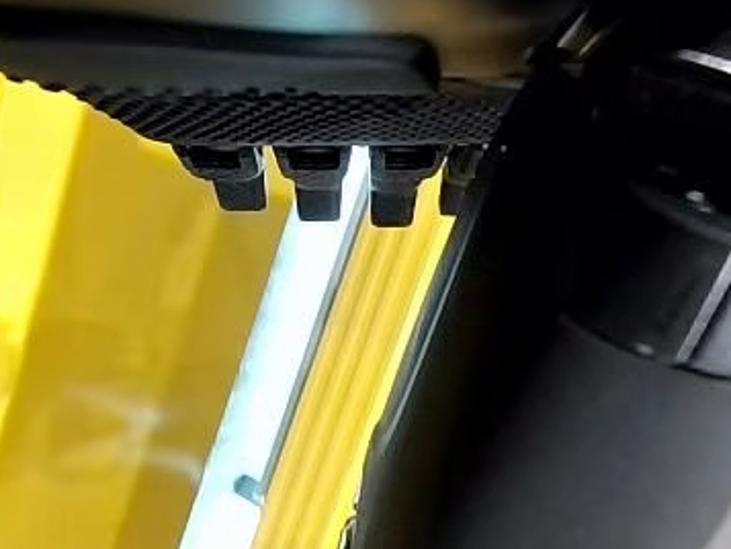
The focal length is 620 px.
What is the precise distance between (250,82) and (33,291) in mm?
604

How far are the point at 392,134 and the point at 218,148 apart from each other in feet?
0.137

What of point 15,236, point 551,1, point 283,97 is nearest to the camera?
point 551,1

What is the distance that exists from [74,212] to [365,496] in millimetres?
592

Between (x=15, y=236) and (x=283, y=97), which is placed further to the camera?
(x=15, y=236)

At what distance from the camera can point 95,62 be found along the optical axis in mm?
61

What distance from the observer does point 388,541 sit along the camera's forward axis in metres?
0.074

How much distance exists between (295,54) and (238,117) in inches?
1.36

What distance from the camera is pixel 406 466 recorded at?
70 mm

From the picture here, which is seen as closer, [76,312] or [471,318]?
[471,318]

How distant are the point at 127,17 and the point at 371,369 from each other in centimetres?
29.6

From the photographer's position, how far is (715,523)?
62 millimetres

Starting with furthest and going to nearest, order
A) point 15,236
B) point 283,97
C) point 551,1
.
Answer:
point 15,236 → point 283,97 → point 551,1

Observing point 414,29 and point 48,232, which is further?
point 48,232

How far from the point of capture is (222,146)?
0.112m

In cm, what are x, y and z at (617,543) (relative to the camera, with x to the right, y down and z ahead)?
(2.5, 2.6, 6.0)

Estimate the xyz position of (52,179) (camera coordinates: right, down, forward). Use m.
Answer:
(-0.284, -0.087, 0.560)

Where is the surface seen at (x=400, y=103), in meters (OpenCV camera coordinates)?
(0.005, -0.023, 0.082)

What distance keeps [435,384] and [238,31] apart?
40mm

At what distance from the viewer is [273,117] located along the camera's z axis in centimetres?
8.9

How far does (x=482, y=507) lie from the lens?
0.209 ft

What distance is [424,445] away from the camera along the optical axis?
68 millimetres

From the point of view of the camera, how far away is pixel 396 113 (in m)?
0.086
